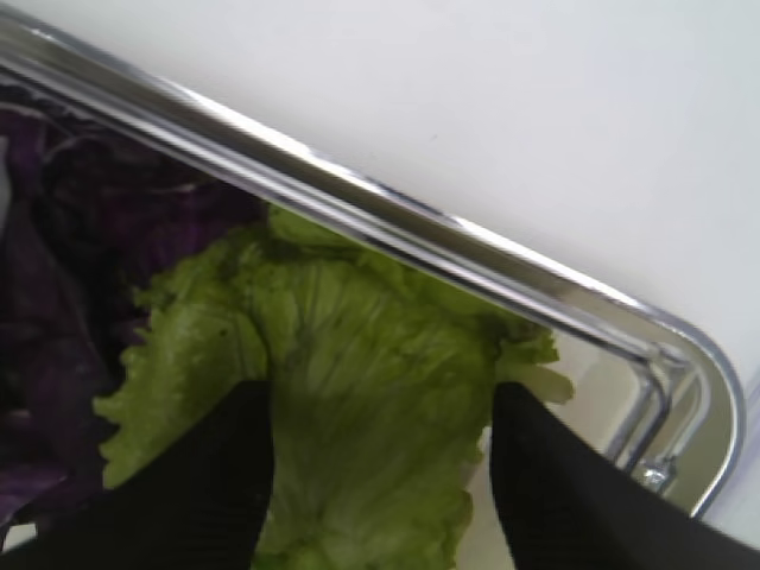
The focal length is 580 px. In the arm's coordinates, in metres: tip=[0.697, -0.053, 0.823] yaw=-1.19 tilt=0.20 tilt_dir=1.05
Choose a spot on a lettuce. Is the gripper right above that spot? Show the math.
Lettuce: at (355, 392)
Going straight down, the gripper lands at: (388, 404)
Offset right in the image ≈ -0.008 m
Offset up in the image ≈ 0.002 m
Image right, in the arm's axes = (cos(yaw), sin(yaw)) = (cos(-1.19), sin(-1.19)) = (0.372, -0.928)
Image up, in the arm's axes = (-sin(yaw), cos(yaw)) = (0.928, 0.372)
Move = offset right × image right + offset up × image up = -0.008 × (0.372, -0.928) + 0.002 × (0.928, 0.372) = (-0.001, 0.008) m
New position = tip + move = (0.697, -0.053) + (-0.001, 0.008) = (0.696, -0.045) m
Distance to move = √((-0.001)² + 0.008²) = 0.008 m
Lined up (within 0.02 m)? 0.008 < 0.02, so yes
